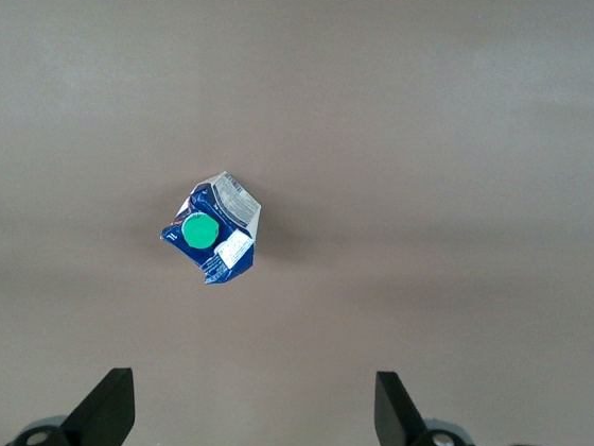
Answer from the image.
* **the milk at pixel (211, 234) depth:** 38.2 cm
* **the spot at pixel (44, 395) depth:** 62.2 cm
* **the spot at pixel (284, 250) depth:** 58.8 cm
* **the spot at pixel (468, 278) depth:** 61.0 cm
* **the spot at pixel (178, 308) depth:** 60.1 cm
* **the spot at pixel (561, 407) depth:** 66.6 cm
